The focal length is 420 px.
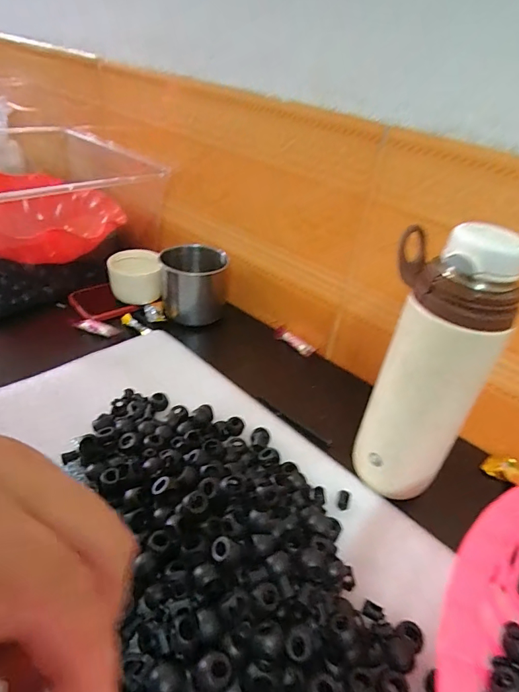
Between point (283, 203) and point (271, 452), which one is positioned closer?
point (271, 452)

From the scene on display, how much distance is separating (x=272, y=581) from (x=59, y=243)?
0.477 metres

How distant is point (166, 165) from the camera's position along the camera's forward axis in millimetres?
554

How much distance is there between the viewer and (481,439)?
15.88 inches

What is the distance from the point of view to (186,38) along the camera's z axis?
0.604 metres

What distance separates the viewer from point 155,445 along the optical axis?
33.4 centimetres

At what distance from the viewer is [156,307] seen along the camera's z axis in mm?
523

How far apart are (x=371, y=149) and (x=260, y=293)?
21.6 centimetres

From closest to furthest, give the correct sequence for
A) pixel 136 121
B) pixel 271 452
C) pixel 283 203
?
pixel 271 452 → pixel 283 203 → pixel 136 121

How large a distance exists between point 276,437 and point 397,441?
112 mm

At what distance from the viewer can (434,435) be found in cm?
30.8

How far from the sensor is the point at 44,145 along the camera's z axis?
2.402ft

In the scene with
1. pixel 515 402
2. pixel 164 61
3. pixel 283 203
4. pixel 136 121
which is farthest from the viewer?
pixel 164 61

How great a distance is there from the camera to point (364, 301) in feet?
1.450

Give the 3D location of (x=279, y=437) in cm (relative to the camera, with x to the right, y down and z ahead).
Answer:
(1.9, 8.4, 38.6)

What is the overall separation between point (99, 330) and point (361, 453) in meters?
0.318

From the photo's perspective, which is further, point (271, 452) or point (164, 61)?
point (164, 61)

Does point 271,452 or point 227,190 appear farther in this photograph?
point 227,190

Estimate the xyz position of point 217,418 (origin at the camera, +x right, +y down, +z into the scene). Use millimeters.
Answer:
(-38, 66, 378)

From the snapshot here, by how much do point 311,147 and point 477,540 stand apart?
14.46 inches

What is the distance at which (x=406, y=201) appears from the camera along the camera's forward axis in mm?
375

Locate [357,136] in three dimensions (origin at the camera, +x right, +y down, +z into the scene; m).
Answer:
(0.090, -0.193, 0.382)

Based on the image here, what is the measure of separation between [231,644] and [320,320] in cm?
33.9
